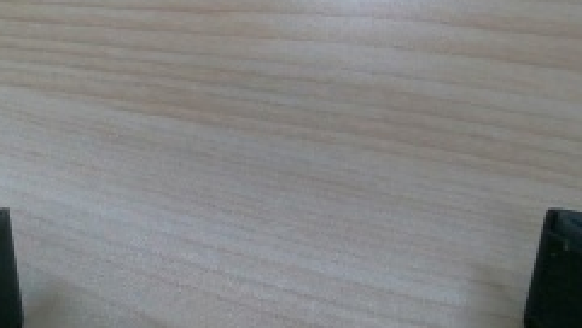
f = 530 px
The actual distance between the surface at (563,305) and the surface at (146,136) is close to 3.3 in.
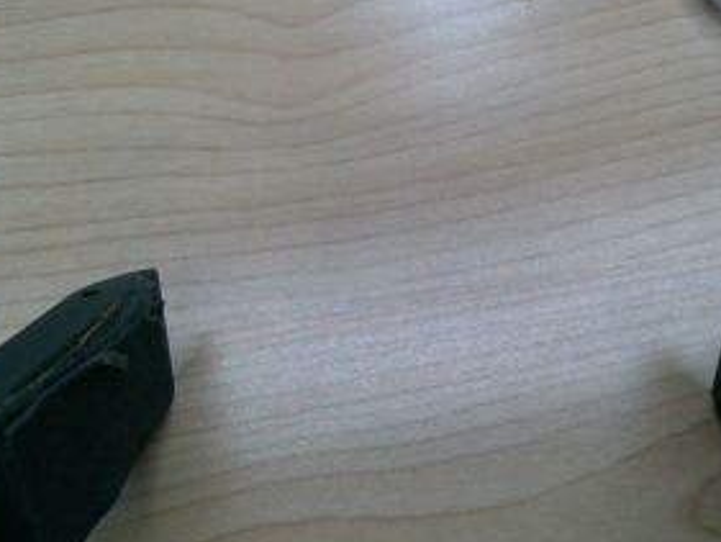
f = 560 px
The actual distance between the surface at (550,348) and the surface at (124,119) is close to 4.0 in.
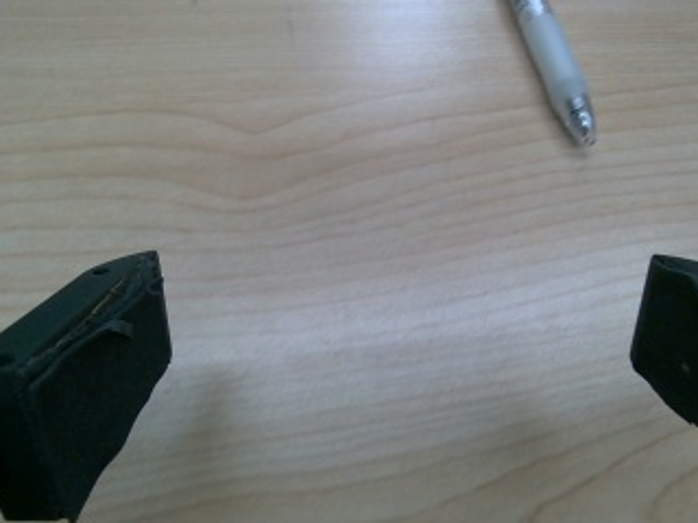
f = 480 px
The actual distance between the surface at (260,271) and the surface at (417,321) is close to 1.7 in.
